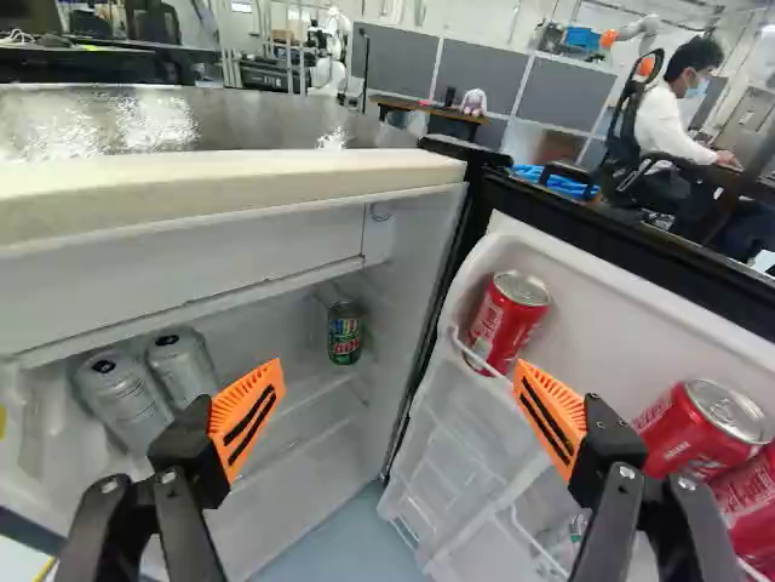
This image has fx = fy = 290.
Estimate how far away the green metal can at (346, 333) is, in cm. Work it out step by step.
Actual size ≈ 6.4 cm
Opposite edges: (328, 333), (365, 333)
Apparent size = 365 − 328 = 37 px
Distance from the camera = focal length × actual size / apparent size = 290 × 6.4 / 37 = 50.2 cm
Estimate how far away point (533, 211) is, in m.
0.27
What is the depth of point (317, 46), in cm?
214.1
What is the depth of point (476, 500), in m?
0.39
